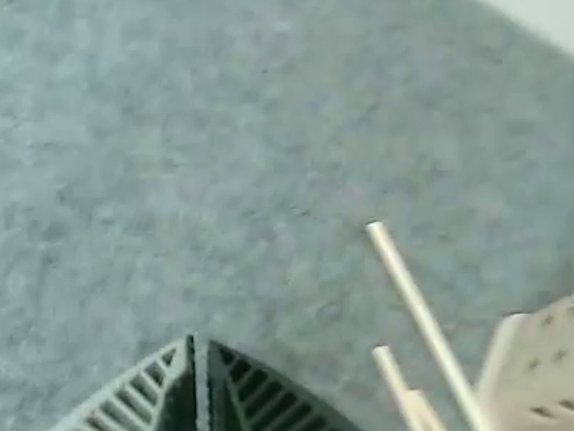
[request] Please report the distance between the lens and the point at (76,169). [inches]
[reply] I'd estimate 10.9 in.
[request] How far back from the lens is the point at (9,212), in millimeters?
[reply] 256 mm or so.
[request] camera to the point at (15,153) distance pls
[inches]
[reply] Around 10.6 in.
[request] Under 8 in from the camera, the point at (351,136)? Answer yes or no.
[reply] No.
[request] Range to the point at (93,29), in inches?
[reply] It's 12.5 in away.
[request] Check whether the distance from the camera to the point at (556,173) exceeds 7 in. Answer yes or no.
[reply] Yes.
